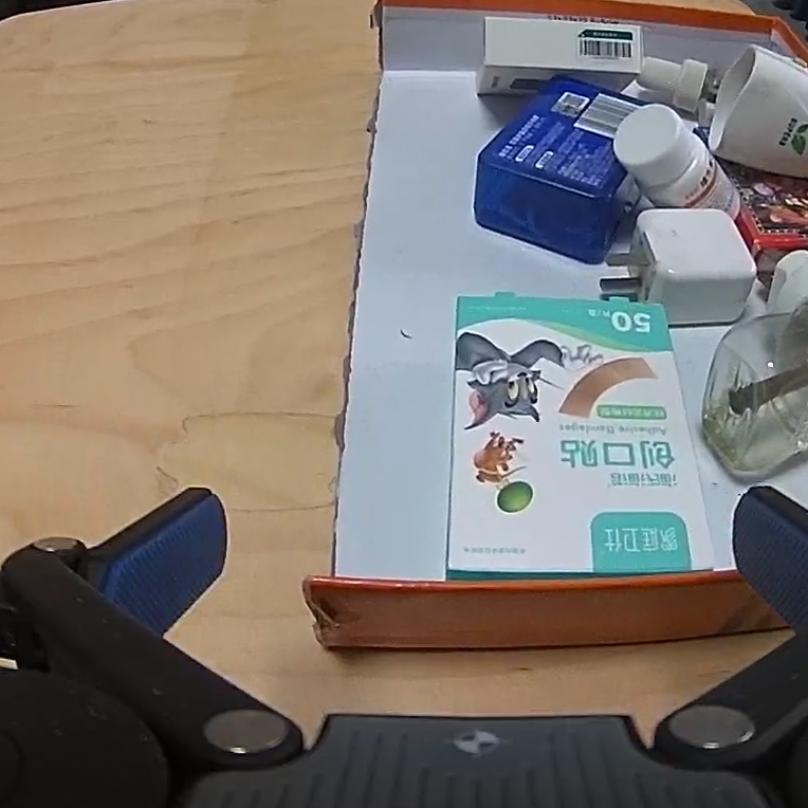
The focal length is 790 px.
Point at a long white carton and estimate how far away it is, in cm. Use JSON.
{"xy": [561, 53], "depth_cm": 34.9}
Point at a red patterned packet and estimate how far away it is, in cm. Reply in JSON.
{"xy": [788, 212], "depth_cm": 31.9}
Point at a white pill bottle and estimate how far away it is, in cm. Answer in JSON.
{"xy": [672, 159], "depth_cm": 28.7}
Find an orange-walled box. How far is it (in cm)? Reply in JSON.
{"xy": [539, 624], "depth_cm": 18.6}
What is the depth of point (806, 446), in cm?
24.1
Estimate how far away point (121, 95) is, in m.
0.41
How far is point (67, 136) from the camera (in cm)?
37.6
